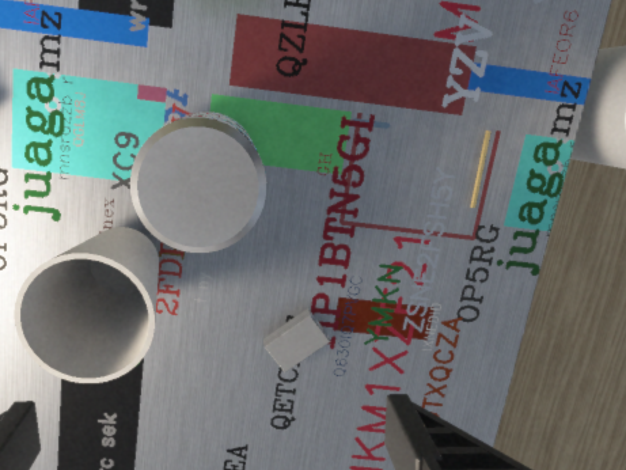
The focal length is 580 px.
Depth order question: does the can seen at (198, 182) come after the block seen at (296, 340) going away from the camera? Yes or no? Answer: No
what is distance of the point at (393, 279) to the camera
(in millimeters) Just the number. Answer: 429
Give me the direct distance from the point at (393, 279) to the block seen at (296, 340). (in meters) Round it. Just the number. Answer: 0.08
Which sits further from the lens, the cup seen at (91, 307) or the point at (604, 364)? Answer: point at (604, 364)
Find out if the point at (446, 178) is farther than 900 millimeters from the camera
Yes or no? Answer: No
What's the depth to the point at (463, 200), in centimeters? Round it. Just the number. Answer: 42
